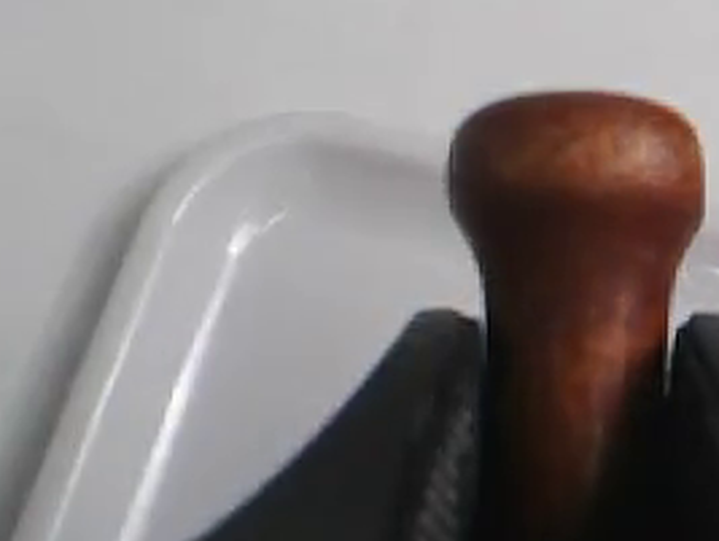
The pestle at pixel column 577, row 243 has a depth from the camera of 0.109 m.
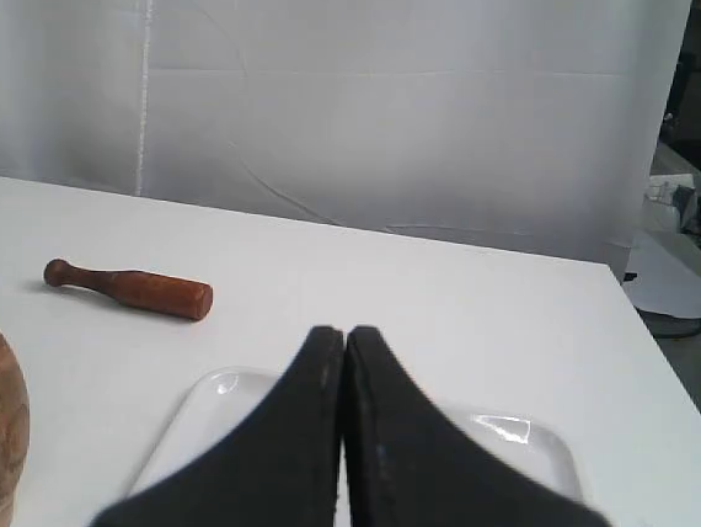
The spot at pixel column 203, row 74 has a depth from the camera of 0.758 m.
